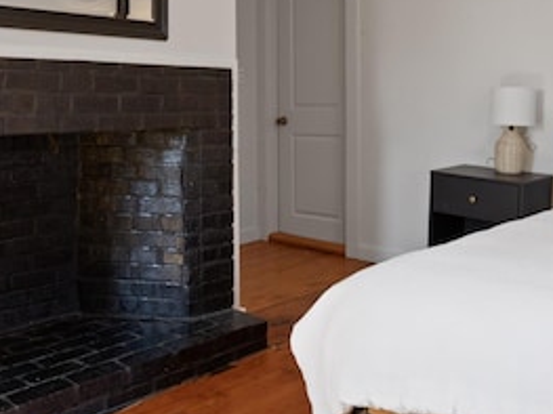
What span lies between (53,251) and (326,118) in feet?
7.64

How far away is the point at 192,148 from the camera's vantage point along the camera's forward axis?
2.78 metres

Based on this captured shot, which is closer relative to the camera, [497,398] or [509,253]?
[497,398]

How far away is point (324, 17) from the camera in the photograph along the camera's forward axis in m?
4.51

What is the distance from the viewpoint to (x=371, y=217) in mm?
4381

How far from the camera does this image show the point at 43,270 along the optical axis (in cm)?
286

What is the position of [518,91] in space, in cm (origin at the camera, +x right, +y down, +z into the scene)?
(124, -61, 347)

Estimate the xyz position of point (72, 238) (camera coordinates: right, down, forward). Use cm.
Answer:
(-92, 13, 298)

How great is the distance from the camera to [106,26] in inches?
92.6

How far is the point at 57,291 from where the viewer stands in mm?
2924

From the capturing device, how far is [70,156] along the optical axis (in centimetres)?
291

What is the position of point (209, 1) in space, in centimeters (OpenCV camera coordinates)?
(-29, -89, 275)

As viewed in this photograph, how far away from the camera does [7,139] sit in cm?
265

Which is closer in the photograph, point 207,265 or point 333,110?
point 207,265

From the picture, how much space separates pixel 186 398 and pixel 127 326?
0.46 meters

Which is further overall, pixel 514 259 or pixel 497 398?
pixel 514 259

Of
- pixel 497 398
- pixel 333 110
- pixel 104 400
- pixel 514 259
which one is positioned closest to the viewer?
pixel 497 398

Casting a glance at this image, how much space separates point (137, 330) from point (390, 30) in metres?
2.47

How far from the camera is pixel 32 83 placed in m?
2.14

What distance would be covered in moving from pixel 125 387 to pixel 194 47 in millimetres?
1349

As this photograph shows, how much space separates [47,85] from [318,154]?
108 inches

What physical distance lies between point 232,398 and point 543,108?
2.31 m

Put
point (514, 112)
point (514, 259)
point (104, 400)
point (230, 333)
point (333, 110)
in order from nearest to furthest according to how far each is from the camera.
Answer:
point (514, 259)
point (104, 400)
point (230, 333)
point (514, 112)
point (333, 110)
